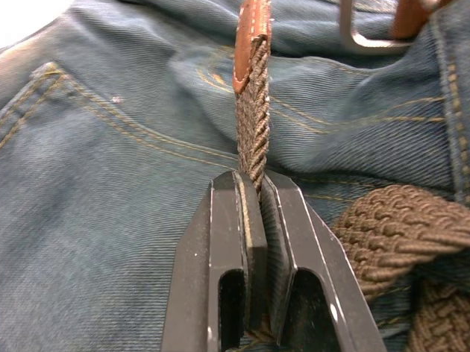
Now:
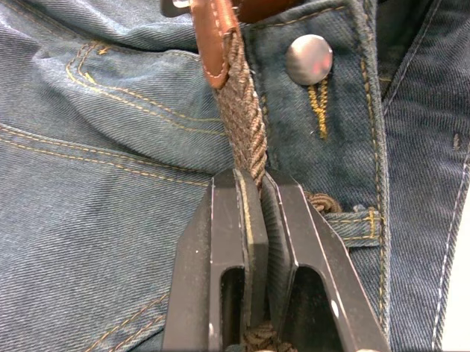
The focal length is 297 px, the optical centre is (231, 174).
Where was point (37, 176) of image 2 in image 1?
[160, 175]
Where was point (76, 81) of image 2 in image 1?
[206, 81]
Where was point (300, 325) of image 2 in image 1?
on the gripper
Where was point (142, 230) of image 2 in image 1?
hidden
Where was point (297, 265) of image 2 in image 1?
on the gripper
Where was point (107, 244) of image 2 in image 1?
hidden
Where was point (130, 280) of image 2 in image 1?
hidden
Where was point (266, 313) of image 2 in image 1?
on the gripper
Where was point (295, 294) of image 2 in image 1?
on the gripper
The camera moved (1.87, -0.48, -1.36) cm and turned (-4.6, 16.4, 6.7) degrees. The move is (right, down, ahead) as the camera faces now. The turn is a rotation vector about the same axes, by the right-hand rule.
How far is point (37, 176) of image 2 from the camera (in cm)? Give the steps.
Same point in image 1: (160, 175)
Lens distortion: small
Without the rotation = (160, 175) rotated by (4.6, -16.4, -6.7) degrees = (60, 164)
Shift in x = 60 - 37 = 23 px
Pixels from centre = 60 - 231 = -171 px
Depth = (focal length × move right - pixels from centre × move ahead) / shift = (297 × 1.87 - (-171) × (-1.36)) / 23 = (555.39 - 232.56) / 23 = 322.83 / 23 = 14.0 cm
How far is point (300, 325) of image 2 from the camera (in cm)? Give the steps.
Same point in image 1: it moves with the camera, so can't triangulate
Depth ≈ 6.1 cm
